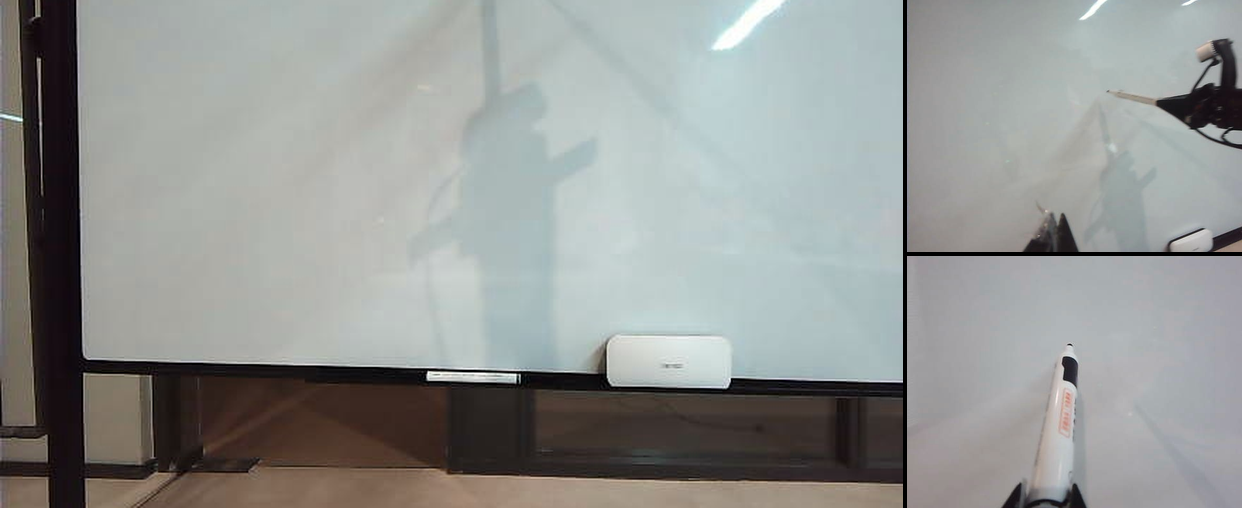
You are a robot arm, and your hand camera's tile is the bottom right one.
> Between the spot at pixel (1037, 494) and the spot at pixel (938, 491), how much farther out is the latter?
31 cm
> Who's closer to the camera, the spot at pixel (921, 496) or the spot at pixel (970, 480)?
the spot at pixel (970, 480)
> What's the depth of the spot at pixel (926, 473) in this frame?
41 cm
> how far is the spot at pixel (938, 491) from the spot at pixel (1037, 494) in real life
38 cm
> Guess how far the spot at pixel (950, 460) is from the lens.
37 cm
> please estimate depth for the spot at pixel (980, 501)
36 cm
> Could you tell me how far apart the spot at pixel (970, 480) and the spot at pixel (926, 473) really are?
9 cm
